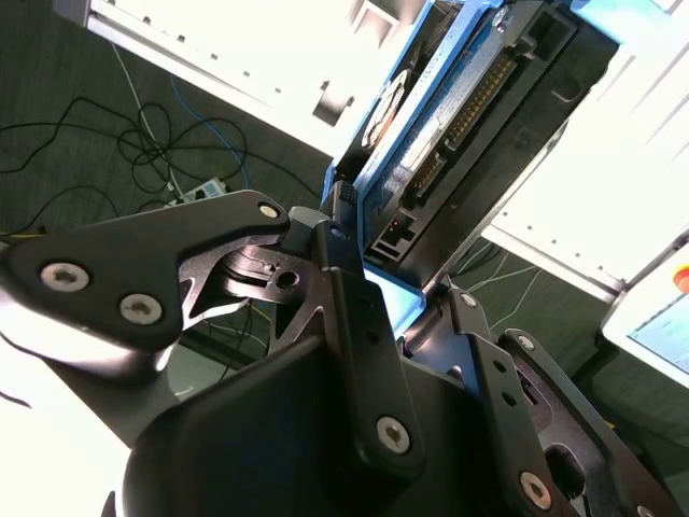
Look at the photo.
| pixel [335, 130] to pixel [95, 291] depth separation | 440 millimeters |
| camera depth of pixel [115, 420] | 61 millimeters |
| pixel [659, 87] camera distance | 457 millimeters |
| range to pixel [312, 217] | 132 millimeters |
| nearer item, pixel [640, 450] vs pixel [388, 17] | pixel [388, 17] |
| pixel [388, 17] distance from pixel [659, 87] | 308 millimeters |
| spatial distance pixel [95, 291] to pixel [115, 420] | 20 millimeters |
